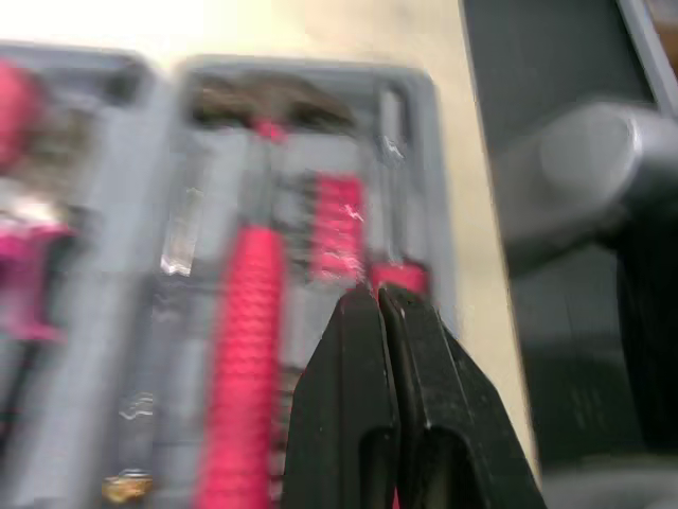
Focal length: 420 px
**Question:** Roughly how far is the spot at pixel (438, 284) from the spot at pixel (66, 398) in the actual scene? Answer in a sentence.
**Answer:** The vector from the spot at pixel (438, 284) to the spot at pixel (66, 398) has a length of 12.8 cm.

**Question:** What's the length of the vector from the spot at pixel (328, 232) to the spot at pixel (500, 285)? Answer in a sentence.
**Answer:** A string stretched from the spot at pixel (328, 232) to the spot at pixel (500, 285) would measure 7.5 cm.

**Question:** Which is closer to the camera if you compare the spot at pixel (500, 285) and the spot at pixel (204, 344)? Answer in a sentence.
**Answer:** Of the spot at pixel (500, 285) and the spot at pixel (204, 344), nearest the camera position is the spot at pixel (204, 344).

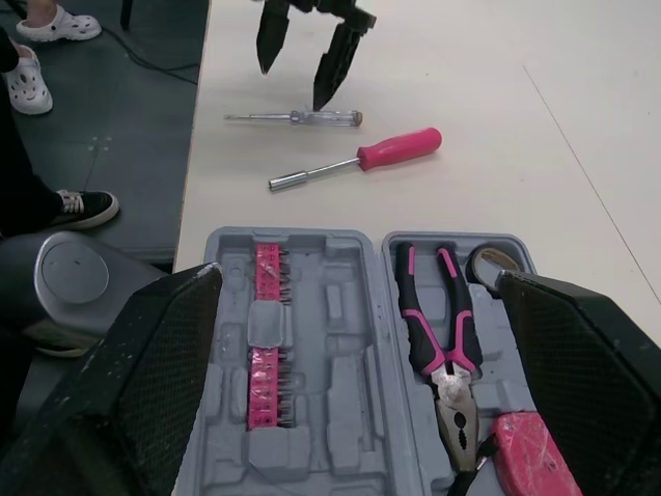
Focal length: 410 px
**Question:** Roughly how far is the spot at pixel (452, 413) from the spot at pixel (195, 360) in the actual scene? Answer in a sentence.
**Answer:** The vector from the spot at pixel (452, 413) to the spot at pixel (195, 360) has a length of 20.9 cm.

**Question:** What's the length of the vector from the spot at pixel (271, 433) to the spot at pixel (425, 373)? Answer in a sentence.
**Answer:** A string stretched from the spot at pixel (271, 433) to the spot at pixel (425, 373) would measure 10.3 cm.

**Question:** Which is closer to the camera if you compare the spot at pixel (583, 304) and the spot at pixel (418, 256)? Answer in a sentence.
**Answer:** Of the spot at pixel (583, 304) and the spot at pixel (418, 256), nearest the camera position is the spot at pixel (583, 304).

